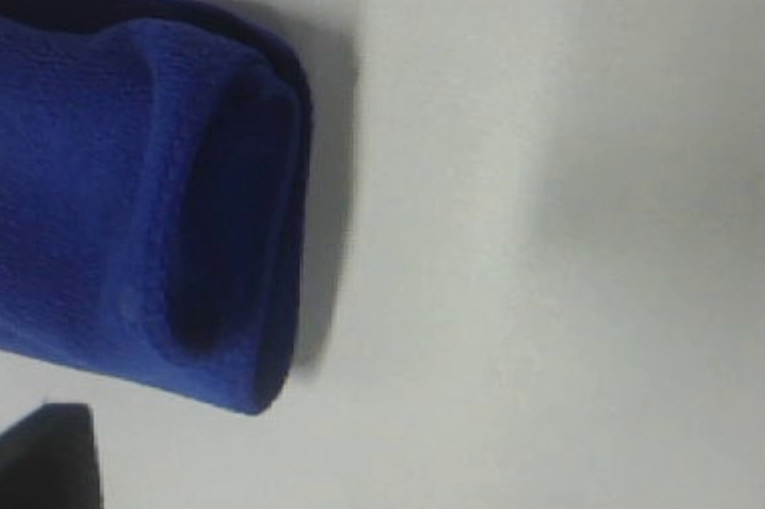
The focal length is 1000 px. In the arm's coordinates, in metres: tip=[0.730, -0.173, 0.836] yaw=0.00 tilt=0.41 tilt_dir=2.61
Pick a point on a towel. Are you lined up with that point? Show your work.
Towel: pixel (16, 222)
Going straight down, the gripper lands at: (576, 303)
Error right in the image ≈ -0.104 m
Error up in the image ≈ 0.015 m
Image right, in the arm's axes = (cos(yaw), sin(yaw)) = (cos(0.00), sin(0.00)) = (1.000, 0.000)
Image up, in the arm's axes = (-sin(yaw), cos(yaw)) = (0.000, 1.000)
Move = error right · image right + error up · image up = -0.104 · (1.000, 0.000) + 0.015 · (0.000, 1.000) = (-0.104, 0.015) m
New position = tip + move = (0.730, -0.173) + (-0.104, 0.015) = (0.626, -0.158) m
Distance to move = √((-0.104)² + 0.015²) = 0.105 m
Lined up (within 0.02 m)? 0.105 ≥ 0.02, so no
